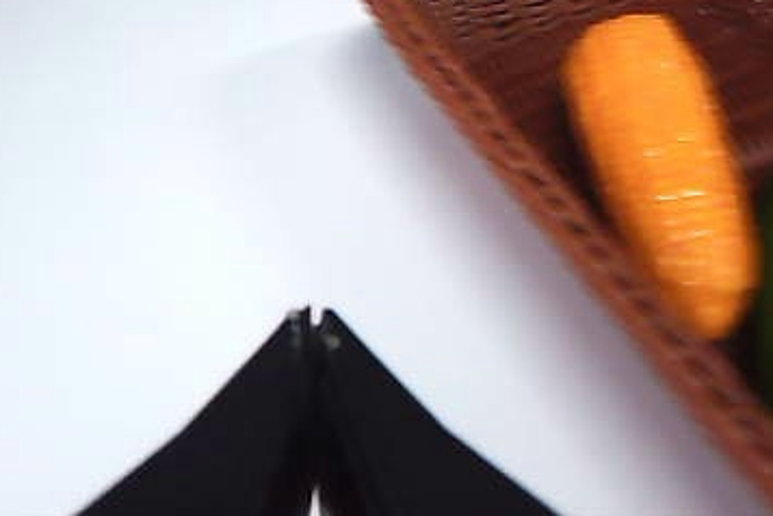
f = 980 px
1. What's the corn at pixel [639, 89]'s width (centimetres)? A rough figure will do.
5 centimetres
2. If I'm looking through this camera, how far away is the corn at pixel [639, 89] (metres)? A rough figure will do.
0.35 metres
